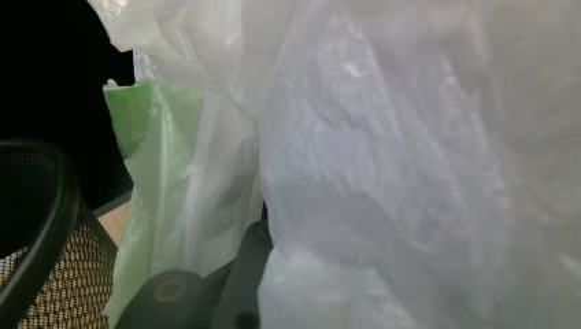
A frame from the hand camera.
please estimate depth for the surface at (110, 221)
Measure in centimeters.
54.7
